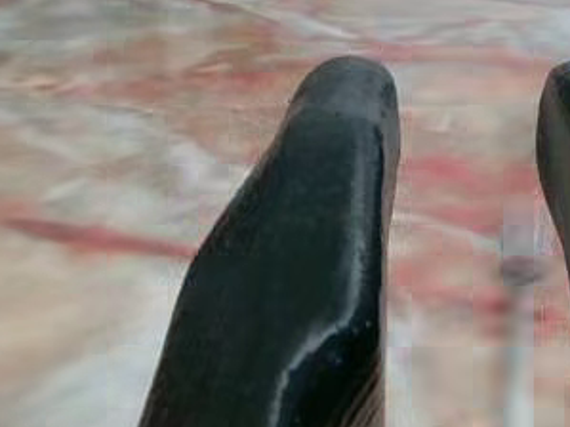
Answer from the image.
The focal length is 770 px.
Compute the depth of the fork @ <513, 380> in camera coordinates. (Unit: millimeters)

270 millimeters.

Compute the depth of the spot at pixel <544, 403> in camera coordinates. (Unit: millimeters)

260 millimeters.

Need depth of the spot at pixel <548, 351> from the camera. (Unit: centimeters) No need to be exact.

28 centimeters.

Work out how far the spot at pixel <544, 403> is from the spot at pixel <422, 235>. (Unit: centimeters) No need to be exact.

11 centimeters.

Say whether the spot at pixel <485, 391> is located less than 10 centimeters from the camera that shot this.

Nope.

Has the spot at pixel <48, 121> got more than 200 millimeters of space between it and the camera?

Yep.

